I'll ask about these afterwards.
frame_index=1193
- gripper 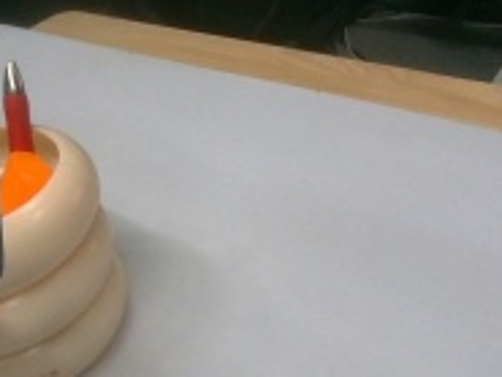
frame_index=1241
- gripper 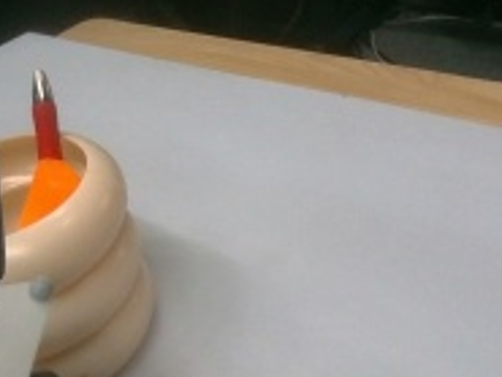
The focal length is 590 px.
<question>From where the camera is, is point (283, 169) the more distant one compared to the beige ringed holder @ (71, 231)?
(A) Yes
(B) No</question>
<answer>A</answer>
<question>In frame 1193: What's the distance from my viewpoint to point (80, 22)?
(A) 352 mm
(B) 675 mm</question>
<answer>B</answer>
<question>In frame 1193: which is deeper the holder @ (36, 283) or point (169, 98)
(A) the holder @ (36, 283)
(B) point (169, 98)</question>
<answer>B</answer>
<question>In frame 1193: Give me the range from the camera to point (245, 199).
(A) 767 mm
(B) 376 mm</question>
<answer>B</answer>
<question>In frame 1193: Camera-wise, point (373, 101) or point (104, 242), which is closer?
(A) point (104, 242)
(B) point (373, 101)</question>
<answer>A</answer>
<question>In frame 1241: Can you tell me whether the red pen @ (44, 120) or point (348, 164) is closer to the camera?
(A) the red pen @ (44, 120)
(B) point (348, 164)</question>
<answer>A</answer>
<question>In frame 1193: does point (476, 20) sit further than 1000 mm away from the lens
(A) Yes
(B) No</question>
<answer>A</answer>
